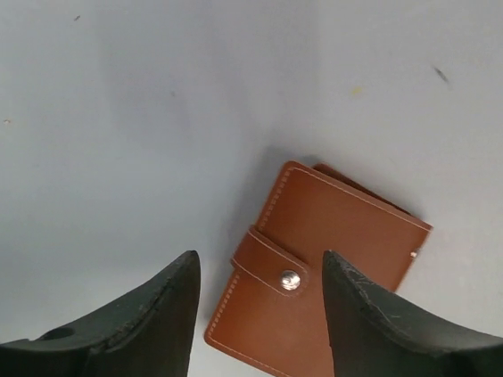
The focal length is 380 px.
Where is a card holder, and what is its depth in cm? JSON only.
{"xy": [324, 214], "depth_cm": 18.3}
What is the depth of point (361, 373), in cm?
8.6
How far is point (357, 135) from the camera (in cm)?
19.3
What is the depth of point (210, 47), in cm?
18.4
